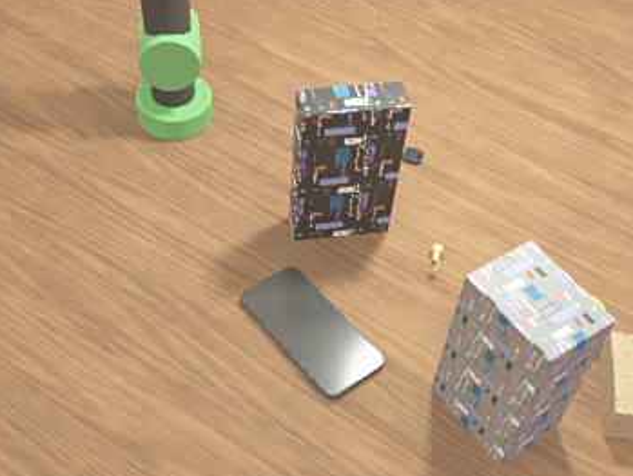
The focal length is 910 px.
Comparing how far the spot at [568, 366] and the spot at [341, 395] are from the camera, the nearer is the spot at [568, 366].
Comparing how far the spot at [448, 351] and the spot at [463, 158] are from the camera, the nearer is the spot at [448, 351].
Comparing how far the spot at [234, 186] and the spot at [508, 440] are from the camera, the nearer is the spot at [508, 440].
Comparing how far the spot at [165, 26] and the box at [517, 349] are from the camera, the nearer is the box at [517, 349].
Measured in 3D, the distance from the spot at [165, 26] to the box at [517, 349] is 20 inches.
